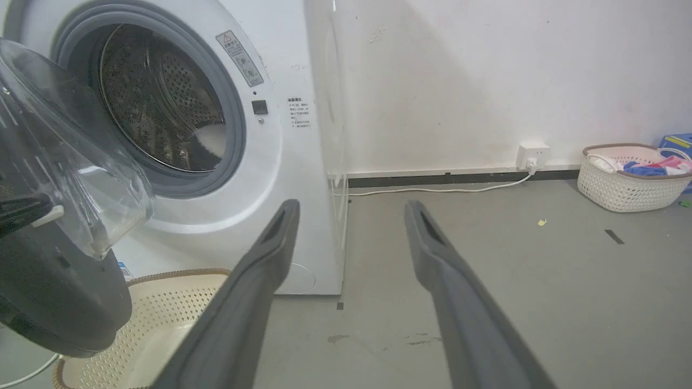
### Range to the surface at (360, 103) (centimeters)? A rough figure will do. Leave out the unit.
91

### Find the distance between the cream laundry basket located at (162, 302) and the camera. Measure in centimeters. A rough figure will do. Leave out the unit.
60

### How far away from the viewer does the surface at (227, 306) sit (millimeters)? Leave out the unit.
66

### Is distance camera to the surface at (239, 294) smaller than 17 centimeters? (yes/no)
yes

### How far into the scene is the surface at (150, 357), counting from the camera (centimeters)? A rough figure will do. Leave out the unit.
56

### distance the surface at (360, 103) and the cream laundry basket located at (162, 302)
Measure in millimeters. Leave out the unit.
801

